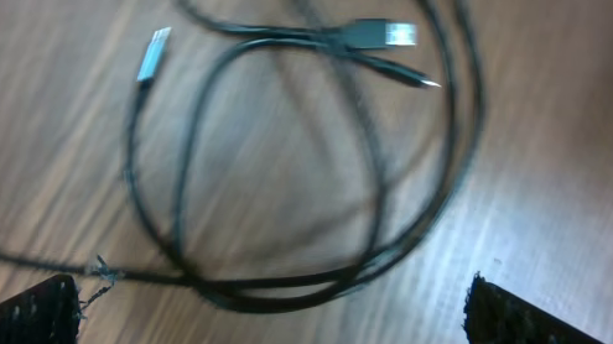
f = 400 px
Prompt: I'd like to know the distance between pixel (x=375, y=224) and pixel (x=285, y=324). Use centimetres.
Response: 7.6 centimetres

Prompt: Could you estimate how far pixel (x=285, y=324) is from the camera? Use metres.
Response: 0.227 metres

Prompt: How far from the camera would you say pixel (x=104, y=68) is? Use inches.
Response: 8.1 inches

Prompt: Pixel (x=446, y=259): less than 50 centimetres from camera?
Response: yes

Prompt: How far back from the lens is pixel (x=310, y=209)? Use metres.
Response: 0.227 metres

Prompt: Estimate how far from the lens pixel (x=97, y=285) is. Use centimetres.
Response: 20.9 centimetres

